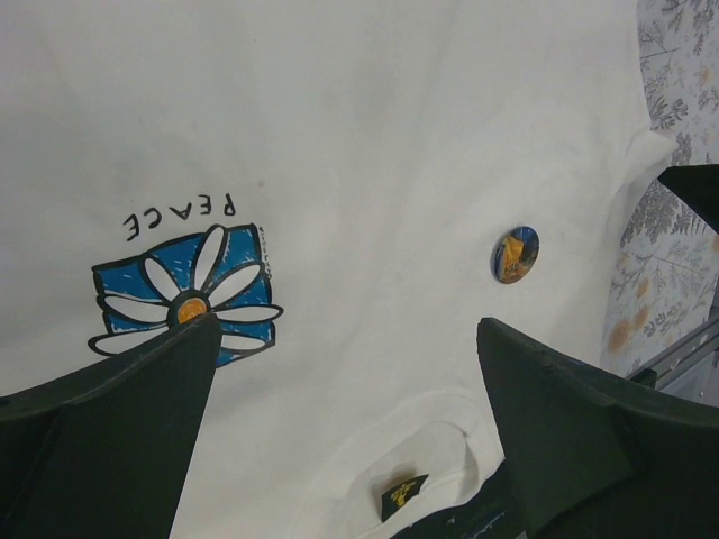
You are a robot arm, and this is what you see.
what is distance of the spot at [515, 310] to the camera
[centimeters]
33.9 centimeters.
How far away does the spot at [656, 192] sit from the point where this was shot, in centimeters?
41.3 centimeters.
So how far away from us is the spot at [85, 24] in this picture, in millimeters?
153 millimeters.
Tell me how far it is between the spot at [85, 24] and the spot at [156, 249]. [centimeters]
8.5 centimeters.
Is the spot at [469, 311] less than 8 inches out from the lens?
No.
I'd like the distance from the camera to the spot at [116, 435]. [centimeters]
8.6 centimeters.
